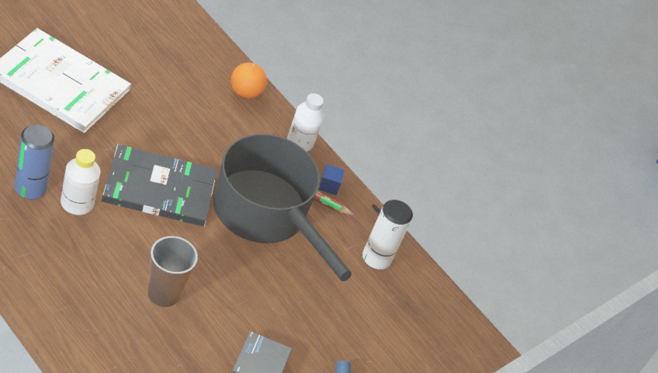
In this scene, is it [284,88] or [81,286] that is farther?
[284,88]

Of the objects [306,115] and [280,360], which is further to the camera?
[306,115]

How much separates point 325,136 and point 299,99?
148 mm

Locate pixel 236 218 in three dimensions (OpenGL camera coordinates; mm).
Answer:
(-157, -54, -2299)

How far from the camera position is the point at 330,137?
377.7 centimetres

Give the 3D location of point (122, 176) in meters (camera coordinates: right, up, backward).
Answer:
(-0.353, 0.018, -2.325)

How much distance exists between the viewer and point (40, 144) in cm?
217.0

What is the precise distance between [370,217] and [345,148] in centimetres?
134.3

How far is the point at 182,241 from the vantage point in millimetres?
2155

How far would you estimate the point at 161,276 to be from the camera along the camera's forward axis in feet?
6.954

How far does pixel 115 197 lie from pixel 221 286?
0.238 meters

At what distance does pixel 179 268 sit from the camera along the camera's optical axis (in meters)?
2.191

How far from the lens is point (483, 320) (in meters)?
2.341

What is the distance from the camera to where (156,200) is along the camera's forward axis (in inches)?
90.88

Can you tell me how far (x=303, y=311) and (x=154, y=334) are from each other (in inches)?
10.15

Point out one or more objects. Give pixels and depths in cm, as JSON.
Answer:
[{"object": "bottle", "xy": [307, 122], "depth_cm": 243.6}, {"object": "pot", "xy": [271, 185], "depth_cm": 241.5}]

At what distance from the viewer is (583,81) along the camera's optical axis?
4217mm

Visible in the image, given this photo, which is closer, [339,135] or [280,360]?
[280,360]
